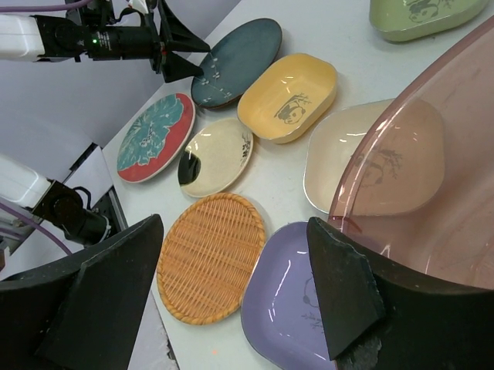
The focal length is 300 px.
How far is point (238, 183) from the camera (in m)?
0.461
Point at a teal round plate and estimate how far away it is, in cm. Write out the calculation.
Location: (245, 52)
Edges: (196, 103), (275, 20)
Size in the image = √((275 - 196)² + (103 - 20)²) = 115 px
Physical size ≈ 21.4 cm
Depth = focal length · physical size / size in the image = 300 · 21.4 / 115 = 55.8 cm
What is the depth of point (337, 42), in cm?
48.4
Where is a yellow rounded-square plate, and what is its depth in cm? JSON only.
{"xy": [292, 94], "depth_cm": 48.0}
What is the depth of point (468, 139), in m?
0.242
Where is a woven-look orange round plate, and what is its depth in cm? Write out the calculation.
Location: (211, 248)
Edges: (182, 321), (233, 194)
Size in the image = √((233 - 182)² + (321 - 194)²) = 137 px
Physical size ≈ 17.5 cm
Depth = focal length · physical size / size in the image = 300 · 17.5 / 137 = 38.3 cm
